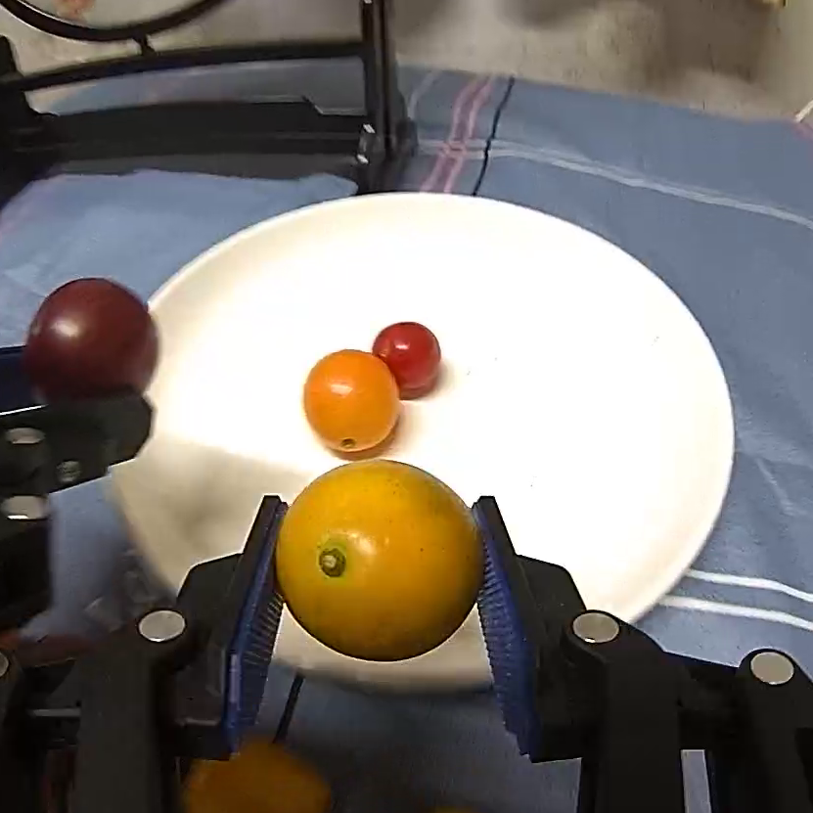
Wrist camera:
How much jaw opening does the yellow-orange round citrus require?
Options: 3.3 centimetres | 1.9 centimetres
Answer:
3.3 centimetres
Estimate the distance between the camera and the yellow-orange round citrus.
Options: 8.7 centimetres | 14.4 centimetres
Answer:
8.7 centimetres
